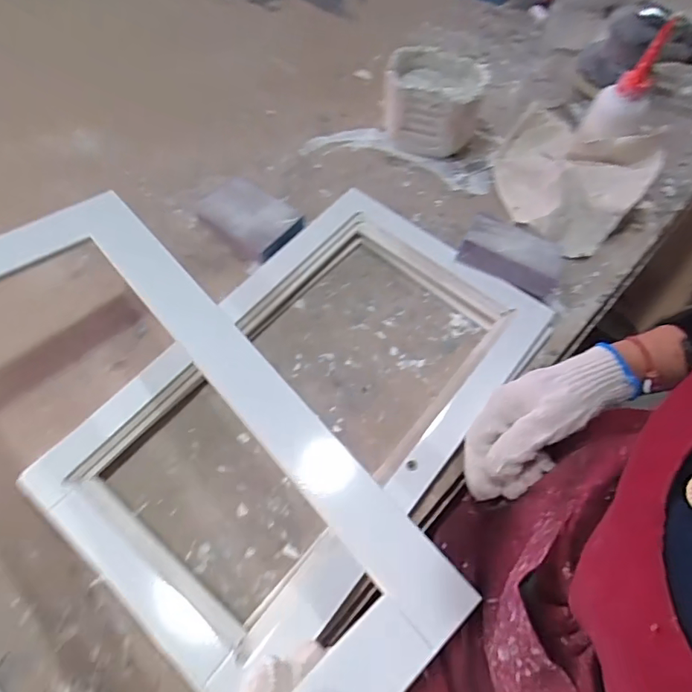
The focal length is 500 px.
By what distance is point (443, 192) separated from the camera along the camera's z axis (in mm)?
588

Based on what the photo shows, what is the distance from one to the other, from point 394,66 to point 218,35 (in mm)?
304

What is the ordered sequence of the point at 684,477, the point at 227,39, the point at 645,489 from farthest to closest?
1. the point at 227,39
2. the point at 645,489
3. the point at 684,477

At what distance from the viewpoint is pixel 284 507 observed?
41.5cm

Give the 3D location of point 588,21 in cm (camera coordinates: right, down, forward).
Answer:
(34.5, -46.0, 70.8)

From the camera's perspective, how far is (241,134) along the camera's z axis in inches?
24.51

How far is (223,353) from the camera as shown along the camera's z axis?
360 millimetres

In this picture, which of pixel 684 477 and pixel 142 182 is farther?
pixel 142 182

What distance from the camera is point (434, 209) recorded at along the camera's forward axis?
575 mm

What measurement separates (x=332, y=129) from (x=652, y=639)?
60.2 cm

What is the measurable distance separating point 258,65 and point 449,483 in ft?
1.980

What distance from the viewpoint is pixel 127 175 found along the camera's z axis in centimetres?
58.9

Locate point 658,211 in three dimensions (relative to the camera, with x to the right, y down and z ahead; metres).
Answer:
(0.367, -0.158, 0.586)

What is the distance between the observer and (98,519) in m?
0.390

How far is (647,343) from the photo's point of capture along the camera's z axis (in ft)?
1.300

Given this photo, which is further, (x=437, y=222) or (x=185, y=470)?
(x=437, y=222)

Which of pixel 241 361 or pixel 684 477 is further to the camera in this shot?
pixel 241 361

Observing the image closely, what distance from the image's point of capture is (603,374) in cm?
38.3

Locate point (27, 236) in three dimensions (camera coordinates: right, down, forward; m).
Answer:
(-0.247, -0.085, 0.388)

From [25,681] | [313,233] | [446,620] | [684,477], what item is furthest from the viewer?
[313,233]

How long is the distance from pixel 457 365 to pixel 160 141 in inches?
17.95

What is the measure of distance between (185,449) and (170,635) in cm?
14.1

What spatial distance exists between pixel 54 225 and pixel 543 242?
460mm
